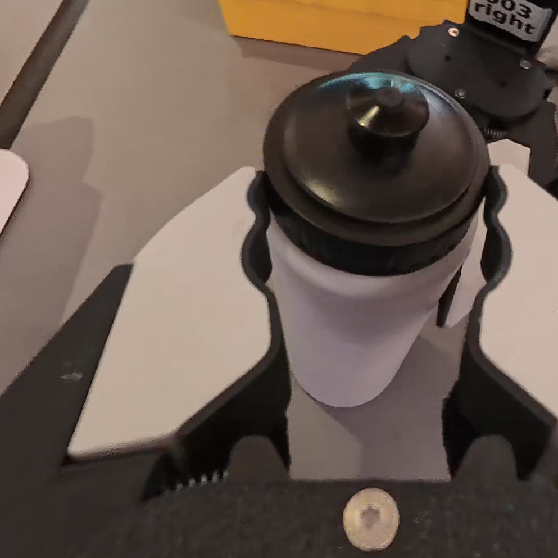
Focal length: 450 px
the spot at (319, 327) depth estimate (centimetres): 16.2
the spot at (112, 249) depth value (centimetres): 35.0
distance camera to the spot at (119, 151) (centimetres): 38.1
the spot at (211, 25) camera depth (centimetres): 43.1
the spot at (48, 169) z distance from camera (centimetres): 37.9
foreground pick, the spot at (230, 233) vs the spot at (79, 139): spot at (230, 233)
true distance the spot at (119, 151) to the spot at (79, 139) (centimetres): 3.4
